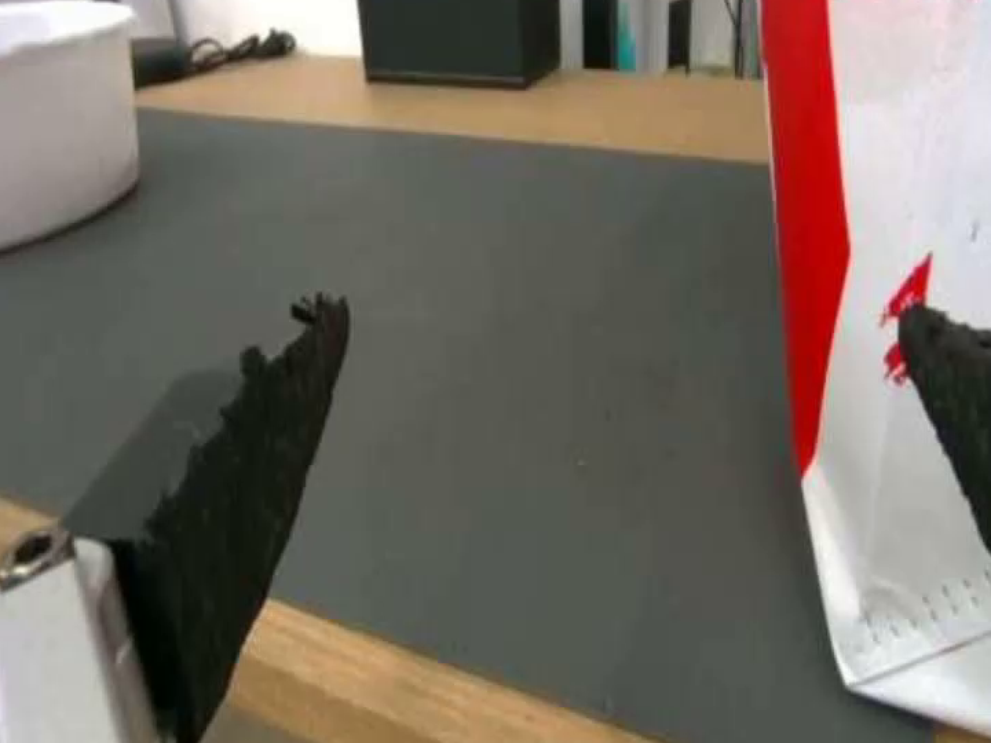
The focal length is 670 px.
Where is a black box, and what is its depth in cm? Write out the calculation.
Position in the image: (443, 21)
Edges: (359, 22), (559, 22)
Span in pixels = 559 - 359 = 200 px
True span: about 22.8 cm
Depth = focal length * true span / span in pixels = 670 * 22.8 / 200 = 76.4 cm
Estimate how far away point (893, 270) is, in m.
0.163
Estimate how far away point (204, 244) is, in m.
0.440
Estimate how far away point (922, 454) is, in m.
0.169
